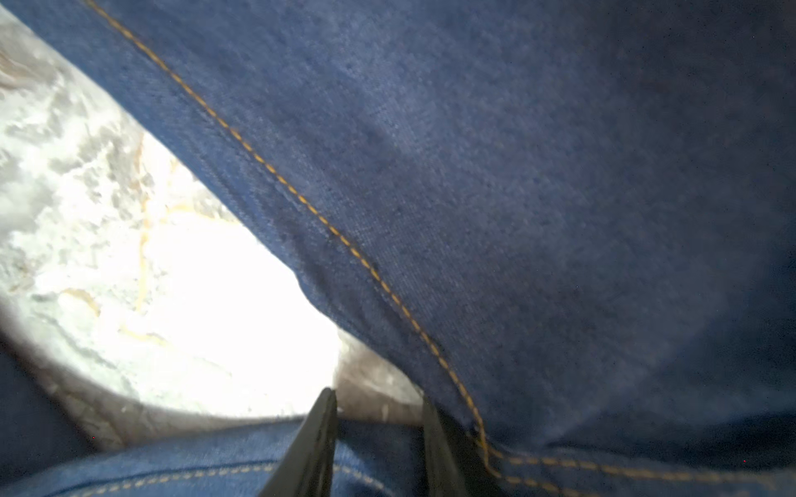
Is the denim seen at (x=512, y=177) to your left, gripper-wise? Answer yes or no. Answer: no
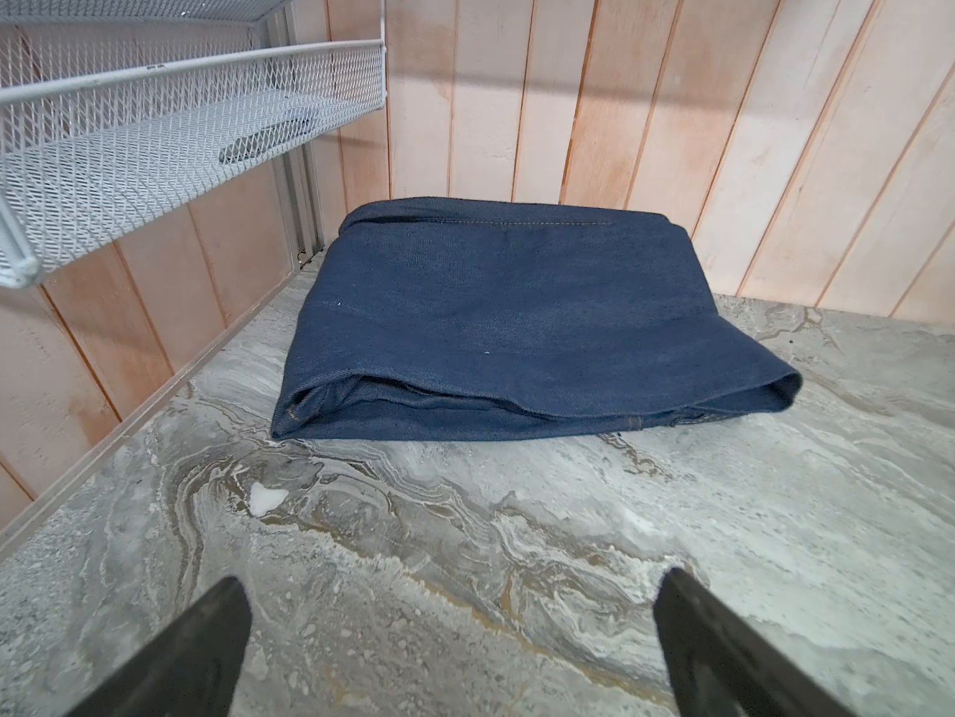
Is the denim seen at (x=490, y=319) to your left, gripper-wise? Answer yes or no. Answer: no
